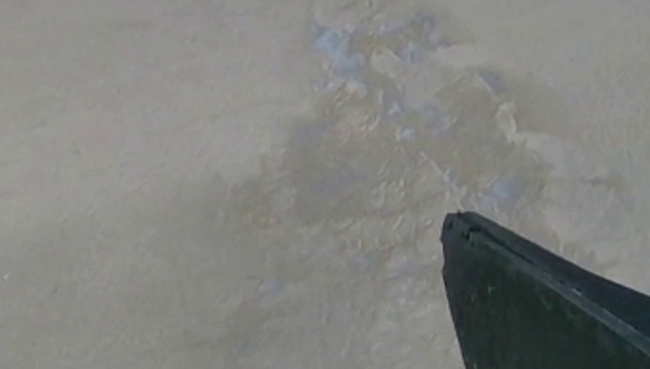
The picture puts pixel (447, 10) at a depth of eleven inches.
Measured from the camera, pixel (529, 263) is five inches away.
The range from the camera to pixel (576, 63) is eleven inches.
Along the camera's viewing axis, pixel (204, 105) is eleven inches out.
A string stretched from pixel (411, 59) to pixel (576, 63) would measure two inches.
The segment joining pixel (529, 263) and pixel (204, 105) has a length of six inches.
